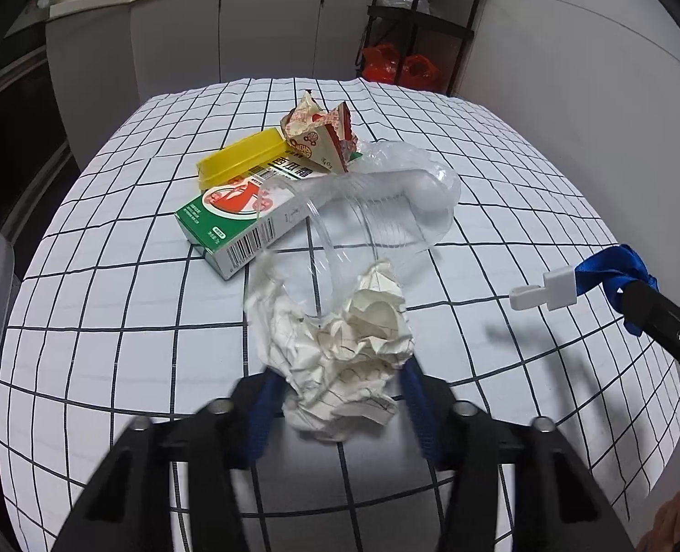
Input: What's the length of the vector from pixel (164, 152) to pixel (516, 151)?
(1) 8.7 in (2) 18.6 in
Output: 2
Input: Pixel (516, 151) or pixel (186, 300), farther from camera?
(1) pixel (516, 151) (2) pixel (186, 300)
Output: 1
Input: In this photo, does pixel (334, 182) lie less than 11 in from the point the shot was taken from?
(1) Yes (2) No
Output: 1
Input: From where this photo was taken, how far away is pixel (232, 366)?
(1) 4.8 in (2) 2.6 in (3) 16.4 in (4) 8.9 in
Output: 1
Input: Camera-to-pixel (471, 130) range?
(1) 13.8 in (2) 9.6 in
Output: 1
